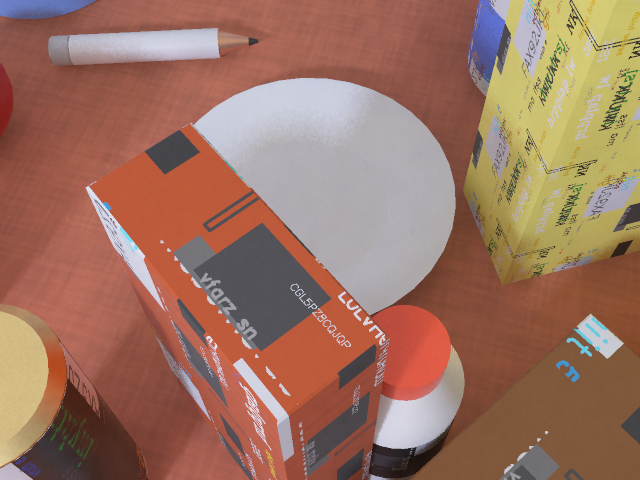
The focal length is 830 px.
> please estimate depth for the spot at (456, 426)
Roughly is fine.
37cm.
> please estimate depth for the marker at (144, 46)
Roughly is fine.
46cm.
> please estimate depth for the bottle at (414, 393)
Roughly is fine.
28cm.
